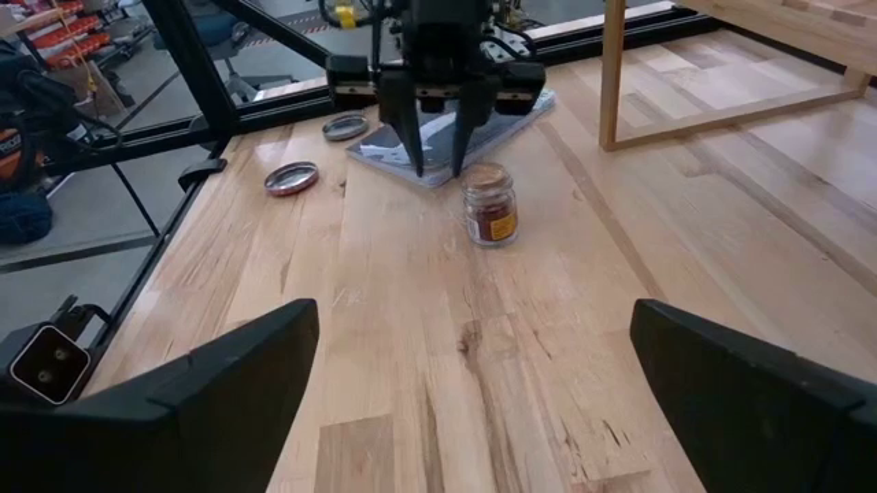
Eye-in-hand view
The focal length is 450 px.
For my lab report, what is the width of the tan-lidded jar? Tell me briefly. For the tan-lidded jar, the width is 1.5 inches.
